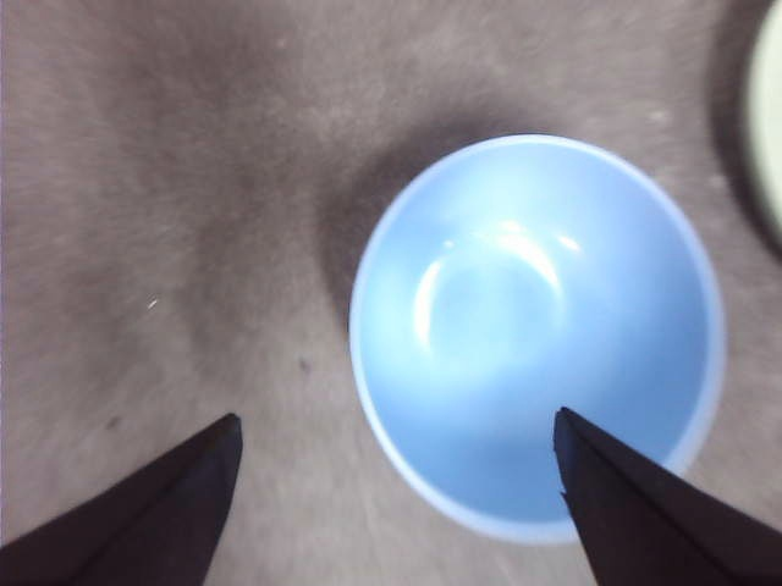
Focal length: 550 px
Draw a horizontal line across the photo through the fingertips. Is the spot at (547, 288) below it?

No.

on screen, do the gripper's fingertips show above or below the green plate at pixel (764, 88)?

The gripper's fingertips appear below the green plate at pixel (764, 88) in the shot.

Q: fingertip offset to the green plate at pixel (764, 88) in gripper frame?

Go 17.2 cm to the right, 7.0 cm up and 17.6 cm forward.

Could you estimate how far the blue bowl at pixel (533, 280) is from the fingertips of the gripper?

approx 13.2 cm

